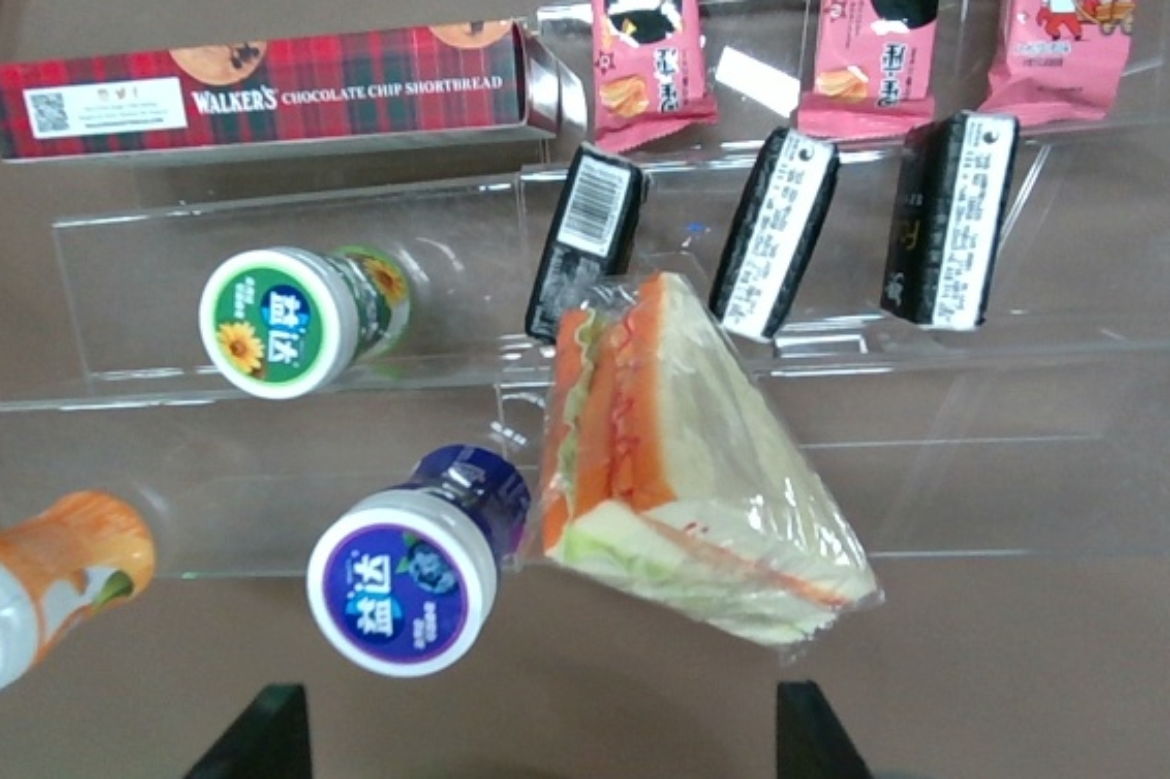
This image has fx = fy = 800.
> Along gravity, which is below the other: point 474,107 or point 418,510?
Point 474,107 is lower.
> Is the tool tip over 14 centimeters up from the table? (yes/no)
yes
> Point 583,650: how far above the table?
It's 0.0 centimeters up.
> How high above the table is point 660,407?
It's 22.9 centimeters up.
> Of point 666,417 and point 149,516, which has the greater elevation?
Point 666,417 is higher.
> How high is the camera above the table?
It's 44.0 centimeters up.
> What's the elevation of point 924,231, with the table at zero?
Its height is 13.6 centimeters.
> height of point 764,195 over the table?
Its height is 14.1 centimeters.
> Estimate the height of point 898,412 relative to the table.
It's 0.0 centimeters up.
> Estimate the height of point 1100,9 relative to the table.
It's 6.7 centimeters up.
